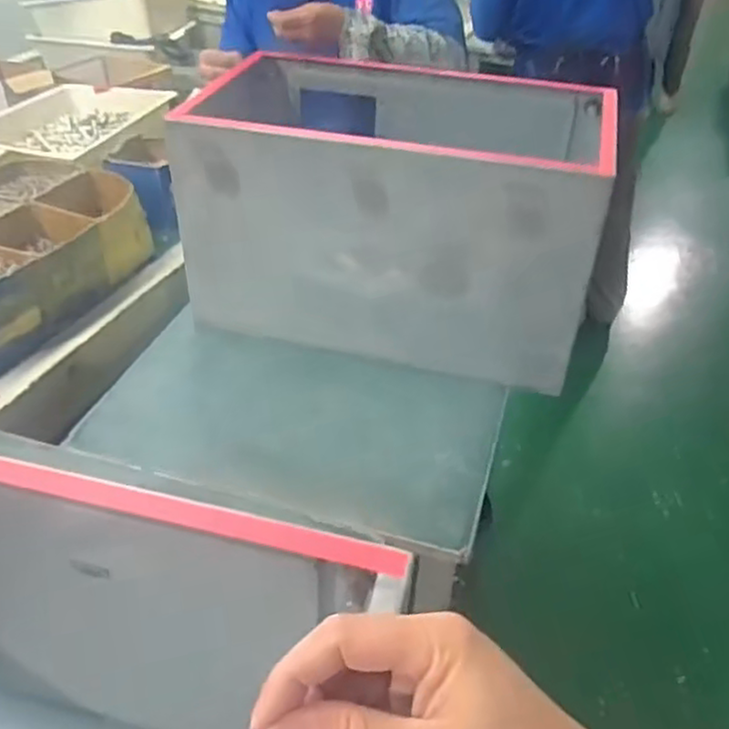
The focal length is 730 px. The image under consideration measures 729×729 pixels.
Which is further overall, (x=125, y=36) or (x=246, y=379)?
(x=125, y=36)

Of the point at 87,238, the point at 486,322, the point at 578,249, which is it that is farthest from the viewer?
the point at 87,238

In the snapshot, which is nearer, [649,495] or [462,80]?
[462,80]

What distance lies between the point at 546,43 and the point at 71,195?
3.871 feet

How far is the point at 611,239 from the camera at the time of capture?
2.069m

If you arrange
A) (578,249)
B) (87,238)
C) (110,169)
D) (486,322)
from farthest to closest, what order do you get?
(110,169), (87,238), (486,322), (578,249)

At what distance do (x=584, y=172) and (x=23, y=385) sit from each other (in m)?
0.728

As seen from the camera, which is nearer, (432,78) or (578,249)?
(578,249)

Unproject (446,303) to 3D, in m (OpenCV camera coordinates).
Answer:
(0.105, -0.078, 0.938)

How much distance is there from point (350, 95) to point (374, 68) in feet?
0.170

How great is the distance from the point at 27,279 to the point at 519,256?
63.5 cm

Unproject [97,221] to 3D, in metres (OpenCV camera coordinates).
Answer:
(-0.390, -0.208, 1.058)

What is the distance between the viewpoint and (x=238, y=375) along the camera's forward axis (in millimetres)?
1004

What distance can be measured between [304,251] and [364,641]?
0.764 metres

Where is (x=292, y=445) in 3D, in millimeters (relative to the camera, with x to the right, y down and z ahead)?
(-93, 103, 931)

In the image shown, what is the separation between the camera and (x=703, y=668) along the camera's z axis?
141.8 centimetres

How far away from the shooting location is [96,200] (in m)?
1.194

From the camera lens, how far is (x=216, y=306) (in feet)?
3.354

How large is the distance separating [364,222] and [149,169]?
493mm

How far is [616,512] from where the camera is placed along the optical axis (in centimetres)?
179.9

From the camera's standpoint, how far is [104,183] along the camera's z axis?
120.3 cm

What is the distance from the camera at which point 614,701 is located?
48.95 inches

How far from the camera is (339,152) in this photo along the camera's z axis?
861 mm
